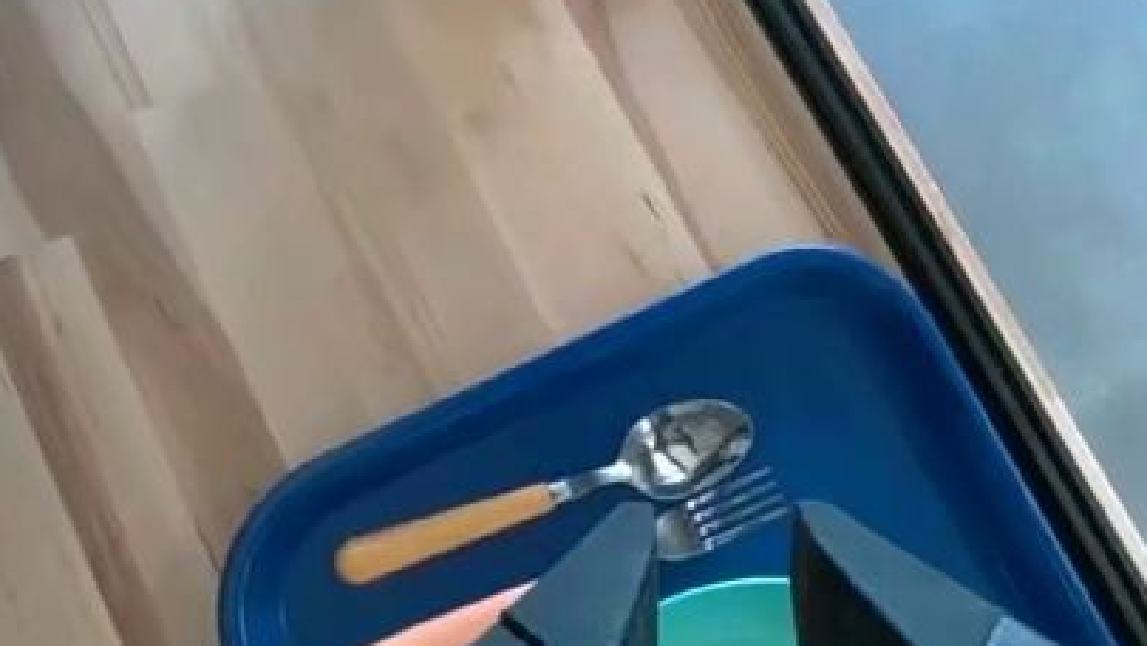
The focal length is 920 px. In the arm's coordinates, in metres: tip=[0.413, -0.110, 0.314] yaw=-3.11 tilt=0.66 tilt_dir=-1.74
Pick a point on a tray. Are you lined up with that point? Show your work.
Tray: at (802, 338)
Going straight down, the gripper lands at: (563, 620)
Error right in the image ≈ 0.117 m
Error up in the image ≈ 0.138 m
Image right, in the arm's axes = (cos(yaw), sin(yaw)) = (cos(-3.11), sin(-3.11)) = (-1.000, -0.032)
Image up, in the arm's axes = (-sin(yaw), cos(yaw)) = (0.032, -1.000)
Move = error right · image right + error up · image up = 0.117 · (-1.000, -0.032) + 0.138 · (0.032, -1.000) = (-0.113, -0.142) m
Goal = tip + move = (0.413, -0.110) + (-0.113, -0.142) = (0.300, -0.252) m
Length of the move = √((-0.113)² + (-0.142)²) = 0.181 m
Lined up (within 0.02 m)? 0.181 ≥ 0.02, so no
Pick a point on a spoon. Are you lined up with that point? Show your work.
Spoon: at (689, 446)
Going straight down, the gripper lands at: (563, 620)
Error right in the image ≈ 0.057 m
Error up in the image ≈ 0.079 m
Image right, in the arm's axes = (cos(yaw), sin(yaw)) = (cos(-3.11), sin(-3.11)) = (-1.000, -0.032)
Image up, in the arm's axes = (-sin(yaw), cos(yaw)) = (0.032, -1.000)
Move = error right · image right + error up · image up = 0.057 · (-1.000, -0.032) + 0.079 · (0.032, -1.000) = (-0.054, -0.081) m
Goal = tip + move = (0.413, -0.110) + (-0.054, -0.081) = (0.359, -0.191) m
Length of the move = √((-0.054)² + (-0.081)²) = 0.097 m
Lined up (within 0.02 m)? 0.097 ≥ 0.02, so no
